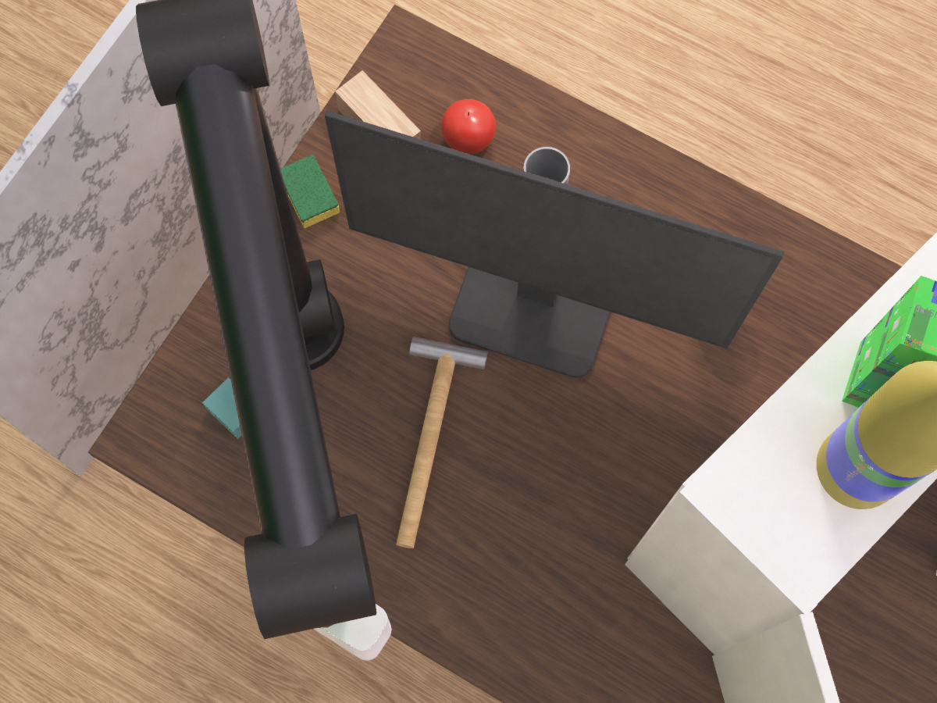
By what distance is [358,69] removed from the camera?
208.7cm

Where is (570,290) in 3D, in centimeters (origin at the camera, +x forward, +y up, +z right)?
(184.2, 8.5, 14.1)

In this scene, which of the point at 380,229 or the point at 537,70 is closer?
the point at 380,229

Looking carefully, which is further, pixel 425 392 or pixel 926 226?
pixel 926 226

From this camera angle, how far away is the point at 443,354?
192.1cm

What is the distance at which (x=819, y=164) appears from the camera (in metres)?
2.739

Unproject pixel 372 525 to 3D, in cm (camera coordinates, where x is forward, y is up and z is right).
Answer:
(187.2, -24.4, -13.5)

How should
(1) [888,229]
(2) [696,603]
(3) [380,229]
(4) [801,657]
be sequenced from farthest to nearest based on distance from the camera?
1. (1) [888,229]
2. (3) [380,229]
3. (2) [696,603]
4. (4) [801,657]

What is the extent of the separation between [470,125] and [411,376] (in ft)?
1.257

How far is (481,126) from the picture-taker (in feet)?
6.499

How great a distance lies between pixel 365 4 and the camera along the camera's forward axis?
2851 millimetres

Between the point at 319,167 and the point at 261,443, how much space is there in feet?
2.642

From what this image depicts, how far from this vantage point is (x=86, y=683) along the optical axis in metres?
2.427

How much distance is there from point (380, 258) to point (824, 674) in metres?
0.946

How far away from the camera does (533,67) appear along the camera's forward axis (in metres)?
2.805

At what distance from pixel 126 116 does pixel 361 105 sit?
1.144 feet

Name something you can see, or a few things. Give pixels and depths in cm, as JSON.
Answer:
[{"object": "sponge", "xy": [309, 191], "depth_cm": 199.0}, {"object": "monitor", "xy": [543, 250], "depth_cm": 174.0}]

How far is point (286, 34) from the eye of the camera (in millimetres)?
2366
